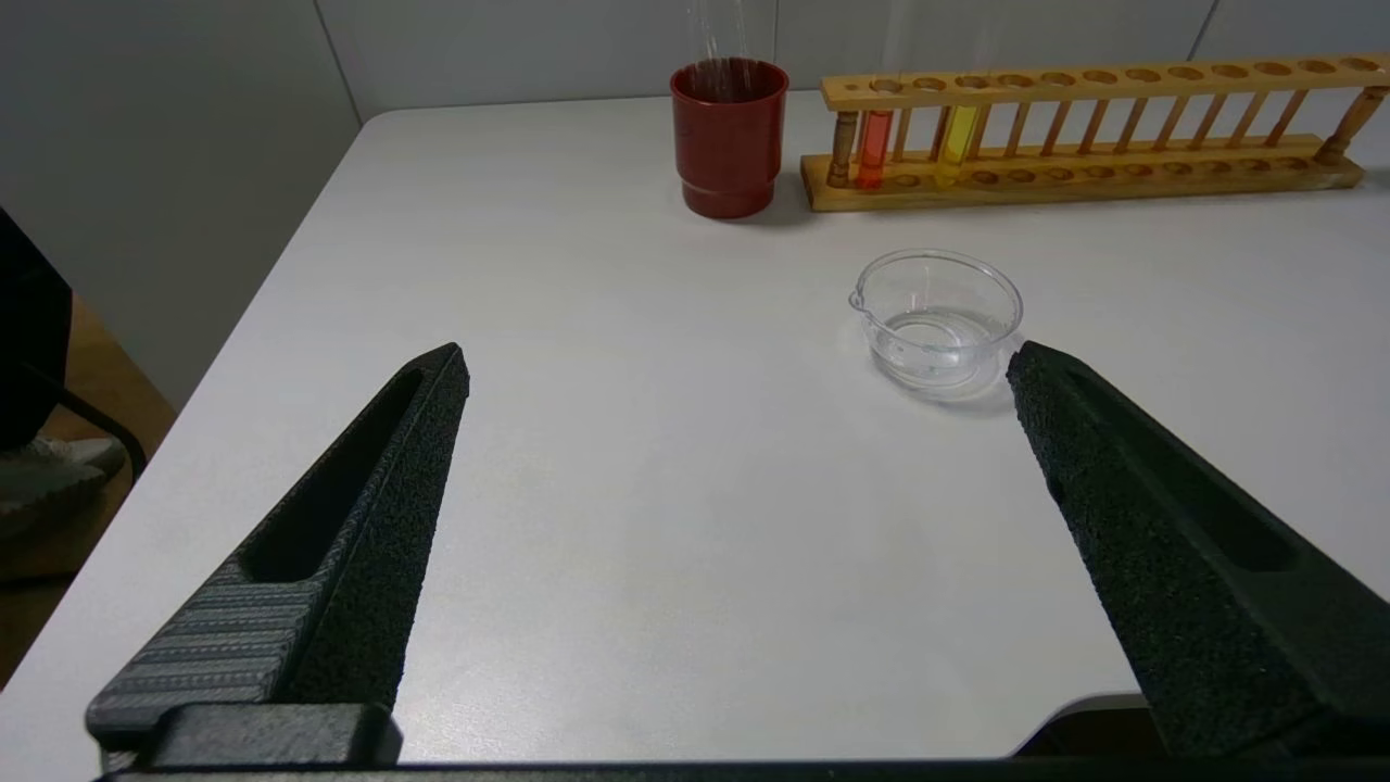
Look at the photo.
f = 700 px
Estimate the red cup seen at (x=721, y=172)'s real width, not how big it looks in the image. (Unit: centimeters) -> About 7.4 centimeters.
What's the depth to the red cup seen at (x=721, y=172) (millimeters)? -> About 493 millimeters.
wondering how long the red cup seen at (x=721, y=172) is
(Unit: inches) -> About 4.5 inches.
